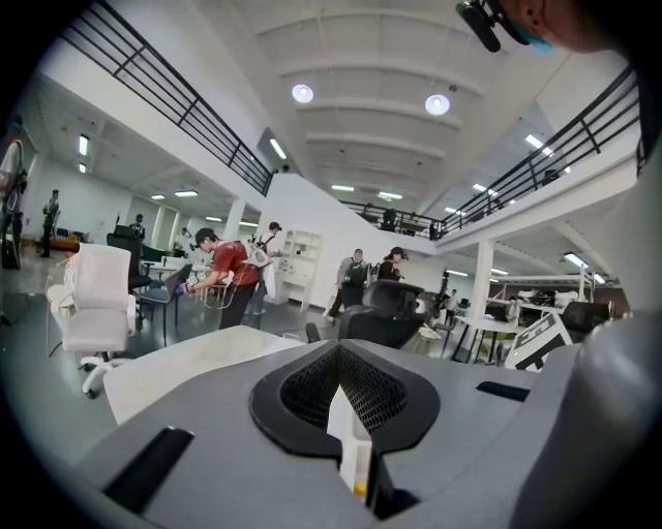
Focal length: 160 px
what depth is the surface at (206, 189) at 129.3 inches
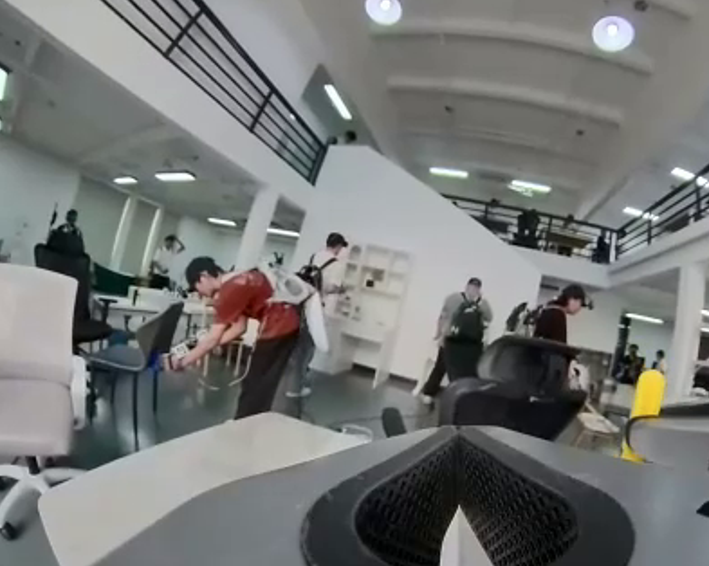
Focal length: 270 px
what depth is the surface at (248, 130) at 131.7 inches
